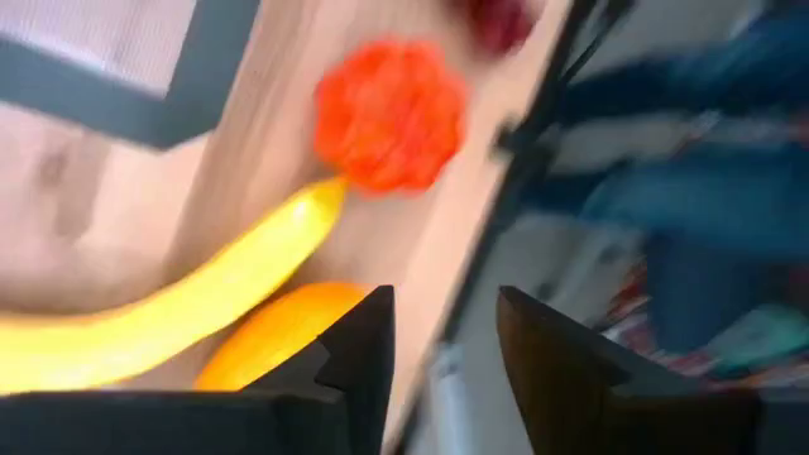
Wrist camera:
After img = np.flipud(img), which side of the yellow banana is the ridged red-orange fruit at <388, 116> on, left or right? Answer in JSON.
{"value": "right"}

A caption banner slides in from one edge of the photo. From which edge, top or bottom, must it come to cover the ridged red-orange fruit at <388, 116> before the yellow banana? Answer in JSON.
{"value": "top"}

To grab the yellow banana, should the gripper head right or left in the camera's view? Answer in JSON.
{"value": "left"}

